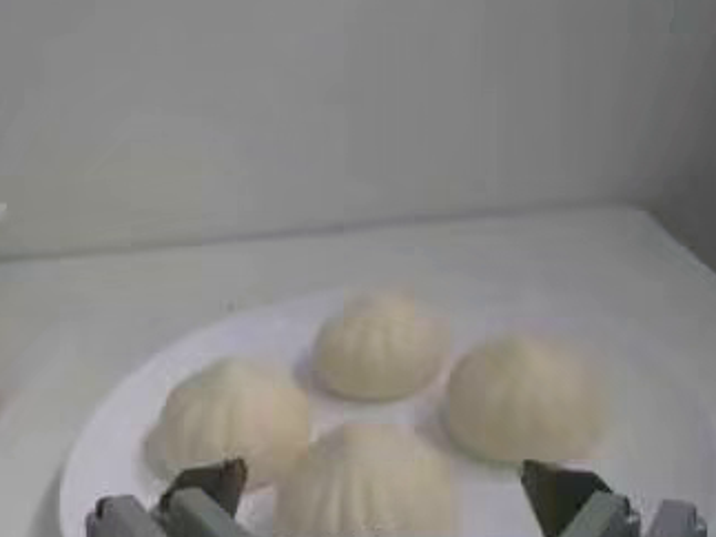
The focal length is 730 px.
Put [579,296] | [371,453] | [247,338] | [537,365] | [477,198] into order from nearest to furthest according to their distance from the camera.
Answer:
[371,453], [537,365], [247,338], [579,296], [477,198]

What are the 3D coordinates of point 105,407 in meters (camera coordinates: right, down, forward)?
(-0.141, 0.077, 0.399)

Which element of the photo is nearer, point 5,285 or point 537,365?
point 537,365

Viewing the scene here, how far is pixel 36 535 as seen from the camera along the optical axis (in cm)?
35.1

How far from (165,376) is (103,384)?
0.074 m

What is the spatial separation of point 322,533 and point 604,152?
1.852 ft

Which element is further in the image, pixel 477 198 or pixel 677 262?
pixel 477 198

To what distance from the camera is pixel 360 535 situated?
27.0cm

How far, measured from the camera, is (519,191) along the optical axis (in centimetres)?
73.3

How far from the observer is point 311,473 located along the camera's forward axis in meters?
0.291

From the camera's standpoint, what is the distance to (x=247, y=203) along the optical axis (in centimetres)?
71.2

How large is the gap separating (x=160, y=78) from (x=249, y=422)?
16.40 inches

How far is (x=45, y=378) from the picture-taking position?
1.619ft

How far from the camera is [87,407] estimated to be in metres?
0.457

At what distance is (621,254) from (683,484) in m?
0.331

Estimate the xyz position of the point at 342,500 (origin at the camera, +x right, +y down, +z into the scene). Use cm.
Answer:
(-0.6, 9.0, 27.7)

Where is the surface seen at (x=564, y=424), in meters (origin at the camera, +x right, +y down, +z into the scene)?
(0.096, 0.073, 0.334)

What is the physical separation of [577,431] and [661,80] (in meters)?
0.484

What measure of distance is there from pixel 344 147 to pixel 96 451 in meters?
0.408

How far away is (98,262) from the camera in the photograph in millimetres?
686

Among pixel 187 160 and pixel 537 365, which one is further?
pixel 187 160

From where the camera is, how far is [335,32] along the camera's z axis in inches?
25.89

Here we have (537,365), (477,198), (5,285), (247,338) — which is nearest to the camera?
(537,365)
